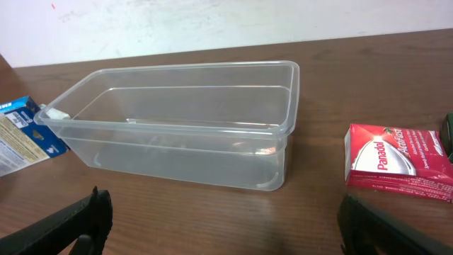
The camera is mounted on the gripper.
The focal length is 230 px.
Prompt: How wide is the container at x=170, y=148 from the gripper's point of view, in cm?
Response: 14.7 cm

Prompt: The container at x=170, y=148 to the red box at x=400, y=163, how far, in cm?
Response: 22.4 cm

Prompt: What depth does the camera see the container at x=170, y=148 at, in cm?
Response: 23.5 cm

